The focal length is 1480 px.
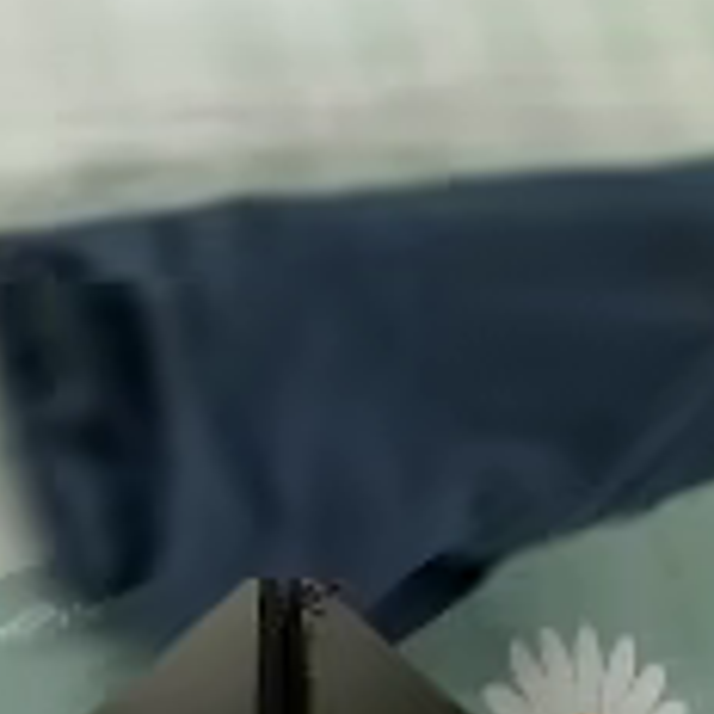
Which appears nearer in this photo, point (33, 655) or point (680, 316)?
point (33, 655)

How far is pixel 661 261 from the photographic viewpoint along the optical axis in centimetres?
70.9

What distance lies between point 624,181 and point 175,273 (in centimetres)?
25.1

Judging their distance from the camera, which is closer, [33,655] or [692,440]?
[33,655]

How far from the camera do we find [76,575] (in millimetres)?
510

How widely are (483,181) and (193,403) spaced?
0.619 ft

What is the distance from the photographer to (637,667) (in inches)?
24.55

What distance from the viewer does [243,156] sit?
1.987ft

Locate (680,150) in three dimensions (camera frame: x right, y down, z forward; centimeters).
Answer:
(16.0, -10.2, 74.2)

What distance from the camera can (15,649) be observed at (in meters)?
0.489

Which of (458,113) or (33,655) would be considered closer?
(33,655)

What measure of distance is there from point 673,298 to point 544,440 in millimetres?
114

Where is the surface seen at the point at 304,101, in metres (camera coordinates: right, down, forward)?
(-0.022, -0.109, 0.632)

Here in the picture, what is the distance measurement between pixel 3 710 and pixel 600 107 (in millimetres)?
411

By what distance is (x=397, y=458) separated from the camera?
0.597 meters

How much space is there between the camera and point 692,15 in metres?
0.783

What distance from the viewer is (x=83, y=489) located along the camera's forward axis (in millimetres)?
522

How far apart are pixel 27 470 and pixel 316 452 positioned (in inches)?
4.65

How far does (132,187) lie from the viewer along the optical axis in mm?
574

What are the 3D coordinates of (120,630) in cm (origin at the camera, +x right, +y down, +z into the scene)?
(-8.2, 9.6, 51.0)

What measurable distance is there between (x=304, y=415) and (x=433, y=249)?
0.105 meters
